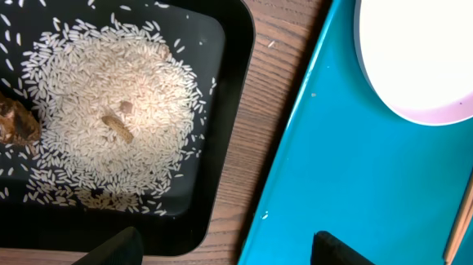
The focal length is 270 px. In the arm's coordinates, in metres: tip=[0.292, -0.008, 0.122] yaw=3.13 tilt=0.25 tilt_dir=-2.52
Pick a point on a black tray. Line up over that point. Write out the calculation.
Black tray: pixel (6, 223)
Where the gripper would land: (194, 141)
Error right in the picture ≈ -0.141 m
Error up in the picture ≈ -0.053 m
Picture right, in the arm's axes = (cos(yaw), sin(yaw)) = (cos(3.13), sin(3.13)) = (-1.000, 0.012)
Picture up, in the arm's axes = (-sin(yaw), cos(yaw)) = (-0.012, -1.000)
Move = error right × picture right + error up × picture up = -0.141 × (-1.000, 0.012) + (-0.053) × (-0.012, -1.000) = (0.142, 0.051) m
New position = tip + move = (0.292, -0.008) + (0.142, 0.051) = (0.434, 0.043) m
Distance to move = √(0.142² + 0.051²) = 0.151 m
Lined up to begin with (within 0.02 m)? 0.151 ≥ 0.02, so no
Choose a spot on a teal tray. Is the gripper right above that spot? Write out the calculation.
Teal tray: pixel (368, 180)
Where the gripper would land: (194, 141)
Error right in the picture ≈ 0.173 m
Error up in the picture ≈ -0.051 m
Picture right, in the arm's axes = (cos(yaw), sin(yaw)) = (cos(3.13), sin(3.13)) = (-1.000, 0.012)
Picture up, in the arm's axes = (-sin(yaw), cos(yaw)) = (-0.012, -1.000)
Move = error right × picture right + error up × picture up = 0.173 × (-1.000, 0.012) + (-0.051) × (-0.012, -1.000) = (-0.172, 0.053) m
New position = tip + move = (0.292, -0.008) + (-0.172, 0.053) = (0.120, 0.045) m
Distance to move = √((-0.172)² + 0.053²) = 0.180 m
Lined up (within 0.02 m)? 0.180 ≥ 0.02, so no
